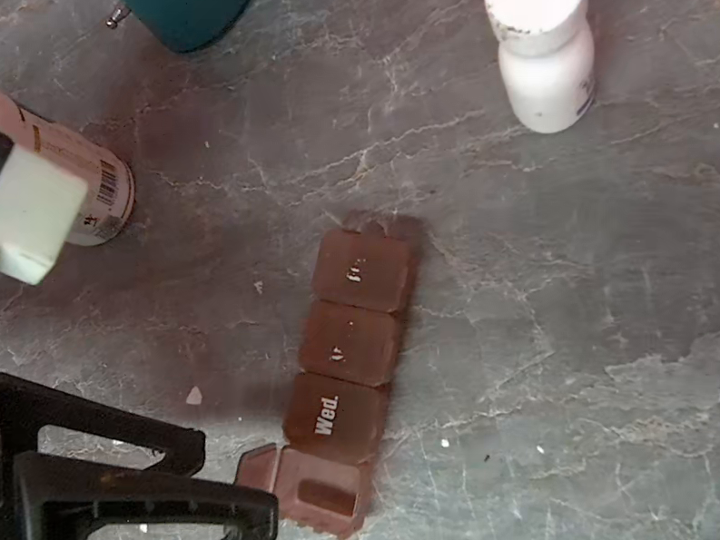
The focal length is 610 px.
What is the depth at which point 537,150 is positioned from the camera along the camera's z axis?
25.9 cm

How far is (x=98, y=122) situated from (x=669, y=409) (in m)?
0.322

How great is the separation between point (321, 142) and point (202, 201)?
70 millimetres

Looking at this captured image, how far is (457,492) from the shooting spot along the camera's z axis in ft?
0.802

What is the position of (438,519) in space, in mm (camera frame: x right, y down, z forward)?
(32, 96, 245)

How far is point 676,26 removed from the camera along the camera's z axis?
0.246 m

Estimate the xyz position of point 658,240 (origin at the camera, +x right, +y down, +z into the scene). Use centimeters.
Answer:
(11.6, -1.1, 23.3)

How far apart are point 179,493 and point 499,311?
5.58 inches

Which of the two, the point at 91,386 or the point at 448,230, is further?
the point at 91,386

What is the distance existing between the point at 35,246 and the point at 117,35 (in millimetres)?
244

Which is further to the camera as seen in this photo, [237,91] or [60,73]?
[60,73]

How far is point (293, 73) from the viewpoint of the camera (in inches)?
12.32

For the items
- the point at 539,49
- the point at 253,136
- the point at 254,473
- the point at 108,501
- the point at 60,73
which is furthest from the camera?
the point at 60,73

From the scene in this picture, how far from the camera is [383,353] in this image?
24.4 cm

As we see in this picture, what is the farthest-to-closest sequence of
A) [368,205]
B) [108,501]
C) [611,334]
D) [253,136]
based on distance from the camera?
[253,136]
[368,205]
[611,334]
[108,501]

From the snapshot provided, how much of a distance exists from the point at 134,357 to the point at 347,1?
0.652 feet

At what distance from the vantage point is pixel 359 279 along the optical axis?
0.254 m

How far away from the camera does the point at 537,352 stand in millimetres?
243

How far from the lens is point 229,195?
1.031ft

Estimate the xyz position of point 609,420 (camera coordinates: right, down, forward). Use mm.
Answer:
(96, 54, 228)

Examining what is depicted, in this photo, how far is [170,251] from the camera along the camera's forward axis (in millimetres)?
321

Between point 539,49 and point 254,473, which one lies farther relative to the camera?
point 254,473

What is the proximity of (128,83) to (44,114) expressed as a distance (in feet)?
0.203
